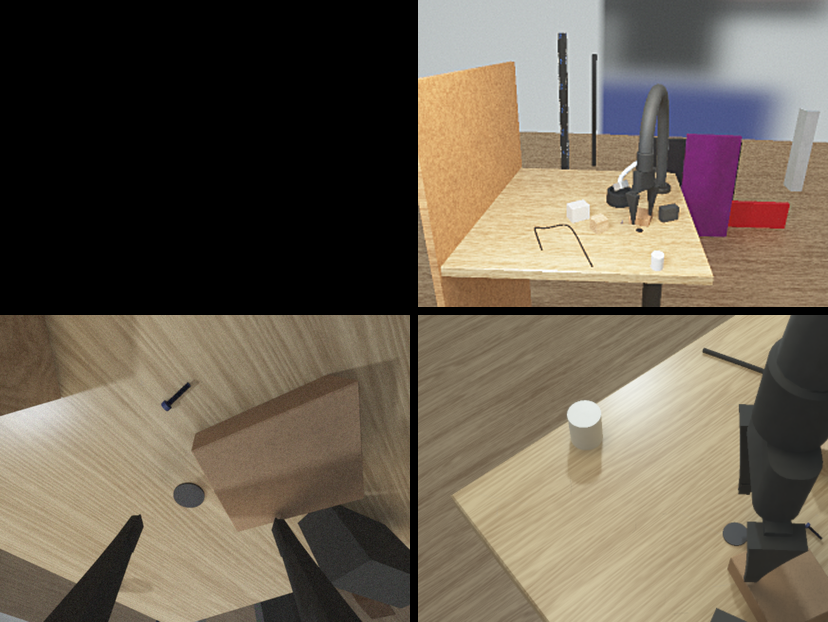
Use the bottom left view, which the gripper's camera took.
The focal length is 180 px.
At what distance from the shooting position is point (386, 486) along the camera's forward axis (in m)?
0.131

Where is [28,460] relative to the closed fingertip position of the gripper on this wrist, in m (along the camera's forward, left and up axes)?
(0.019, 0.128, 0.040)

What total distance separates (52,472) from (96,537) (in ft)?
0.246

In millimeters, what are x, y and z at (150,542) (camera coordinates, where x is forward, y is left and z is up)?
(178, 53, -72)

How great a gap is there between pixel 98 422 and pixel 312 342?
12.6 centimetres

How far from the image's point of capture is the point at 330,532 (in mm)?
124

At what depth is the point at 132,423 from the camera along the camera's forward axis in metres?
0.114

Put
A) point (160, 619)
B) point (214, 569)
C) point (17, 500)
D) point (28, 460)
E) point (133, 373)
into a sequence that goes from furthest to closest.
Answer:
point (160, 619), point (214, 569), point (17, 500), point (28, 460), point (133, 373)

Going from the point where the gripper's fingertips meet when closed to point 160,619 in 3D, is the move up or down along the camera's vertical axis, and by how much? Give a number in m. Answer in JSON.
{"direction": "down", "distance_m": 0.194}

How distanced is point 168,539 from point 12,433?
0.140 metres

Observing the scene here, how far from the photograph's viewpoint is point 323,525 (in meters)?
0.131

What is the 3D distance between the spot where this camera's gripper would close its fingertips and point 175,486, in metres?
0.040

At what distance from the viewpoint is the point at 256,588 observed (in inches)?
8.43

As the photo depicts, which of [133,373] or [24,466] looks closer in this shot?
[133,373]

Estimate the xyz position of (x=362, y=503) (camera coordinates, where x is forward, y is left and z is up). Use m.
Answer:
(0.140, -0.121, -0.027)

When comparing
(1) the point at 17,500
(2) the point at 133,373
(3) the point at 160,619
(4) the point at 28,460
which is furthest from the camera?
(3) the point at 160,619

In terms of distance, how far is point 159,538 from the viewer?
0.569ft

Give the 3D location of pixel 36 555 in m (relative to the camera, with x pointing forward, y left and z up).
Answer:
(0.198, 0.182, -0.094)

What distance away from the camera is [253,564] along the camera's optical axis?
0.622 ft

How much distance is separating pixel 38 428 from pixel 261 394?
142 mm

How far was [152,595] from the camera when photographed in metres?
0.236

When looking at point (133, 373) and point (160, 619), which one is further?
point (160, 619)

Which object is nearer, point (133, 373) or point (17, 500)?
point (133, 373)

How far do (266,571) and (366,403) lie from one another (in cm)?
17.6

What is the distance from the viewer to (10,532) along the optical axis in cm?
17.8

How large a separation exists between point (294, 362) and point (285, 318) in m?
0.019
